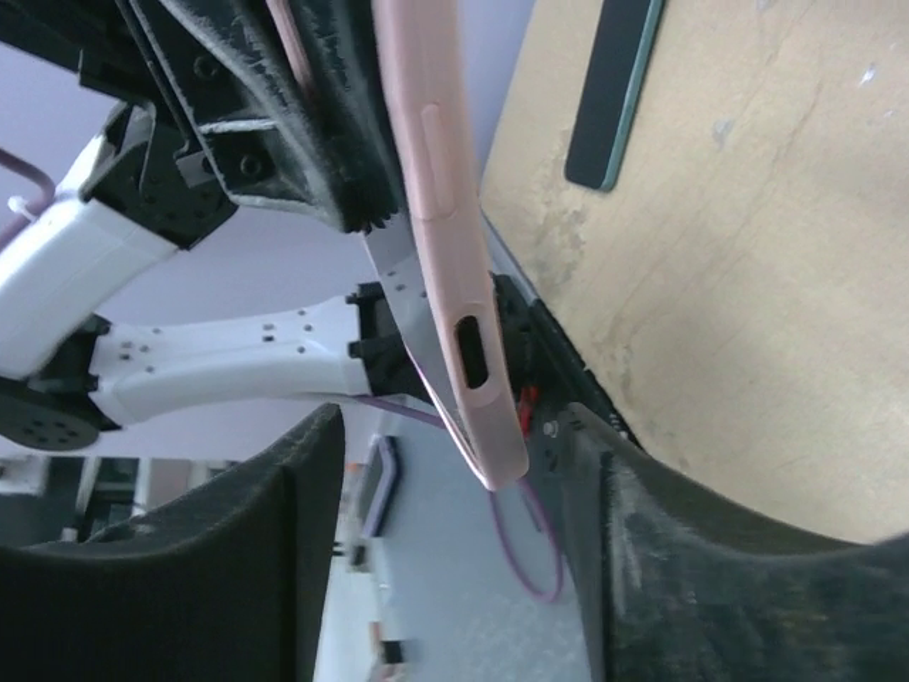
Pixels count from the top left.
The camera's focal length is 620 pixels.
tool tip to the phone @ (604, 84) along axis - 350 millimetres.
end effector tip to the pink case @ (423, 91) distance - 81 millimetres.
sideways offset of the phone @ (604, 84) from fingertips - Right: 108 millimetres.
